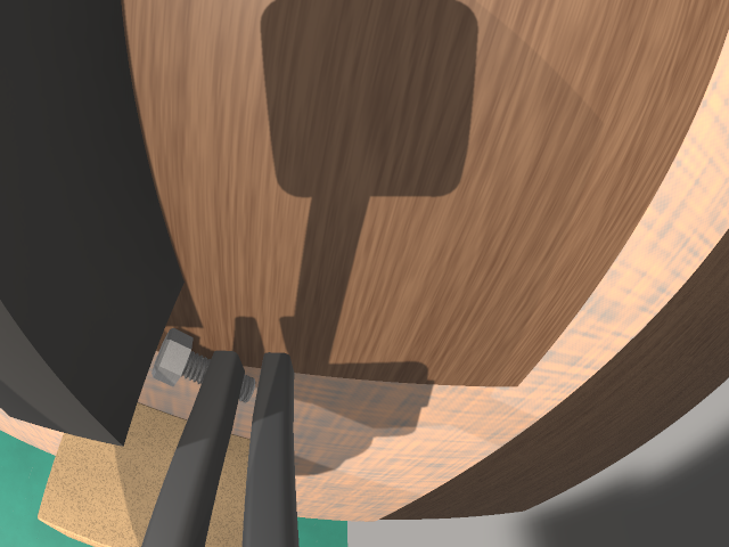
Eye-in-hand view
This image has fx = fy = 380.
<question>Is the bolt at (191, 365) leftward or rightward of the gripper?</question>
<answer>left</answer>
<question>Which is closer to the gripper's fingertips, the spot at (370, 64) or the box at (131, 482)?</question>
<answer>spot at (370, 64)</answer>
<question>does the tool need to go right to center on the spot at (412, 217)</question>
<answer>yes</answer>
<question>Still short of the spot at (574, 6) after the jaws advance 0.044 m straight ahead?</question>
<answer>no</answer>
<question>What side-to-side motion aligns the claw with the spot at (574, 6), in meters? Digits only. Positive means right.</question>
<answer>0.086</answer>
<question>Is the spot at (412, 217) beyond where the jaws end up after a 0.045 m advance along their pointing direction?</question>
<answer>no</answer>
<question>How far must you still advance to be level with the bolt at (191, 365), in meters? Digits only.</question>
<answer>0.010</answer>
